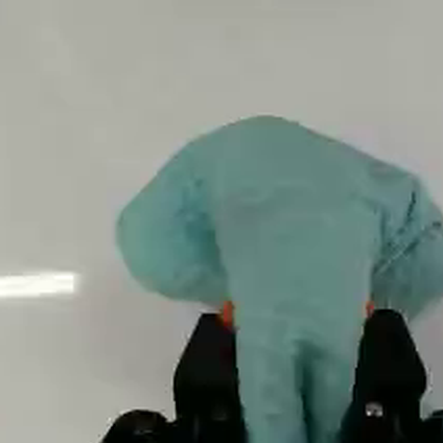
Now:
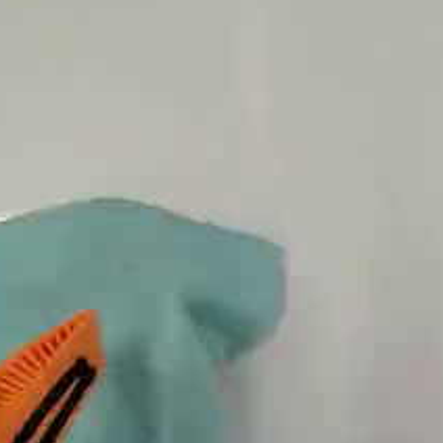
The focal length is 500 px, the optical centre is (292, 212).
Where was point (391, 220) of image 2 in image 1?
[133, 364]
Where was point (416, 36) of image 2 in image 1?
[180, 95]
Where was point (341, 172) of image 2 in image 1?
[73, 303]
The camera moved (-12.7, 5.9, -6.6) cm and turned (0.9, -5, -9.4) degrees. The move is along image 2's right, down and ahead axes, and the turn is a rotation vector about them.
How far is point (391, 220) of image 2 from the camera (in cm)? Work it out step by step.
Match in image 1: (133, 364)
Lens distortion: small
Without the rotation = (133, 364) rotated by (-0.9, 5, 9.4) degrees = (156, 345)
Shift in x = 156 - 391 = -235 px
Pixels from centre = 156 - 292 = -136 px
Depth = (focal length × move right - pixels from centre × move ahead) / shift = (500 × (-12.7) - (-136) × (-6.6)) / (-235) = (-6350 - 897.6) / (-235) = -7247.6 / (-235) = 30.8 cm
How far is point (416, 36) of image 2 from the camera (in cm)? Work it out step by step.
Match in image 1: (180, 95)
Lens distortion: small
Without the rotation = (180, 95) rotated by (-0.9, 5, 9.4) degrees = (245, 92)
Shift in x = 245 - 416 = -171 px
Pixels from centre = 245 - 292 = -47 px
Depth = (focal length × move right - pixels from centre × move ahead) / shift = (500 × (-12.7) - (-47) × (-6.6)) / (-171) = (-6350 - 310.2) / (-171) = -6660.2 / (-171) = 38.9 cm
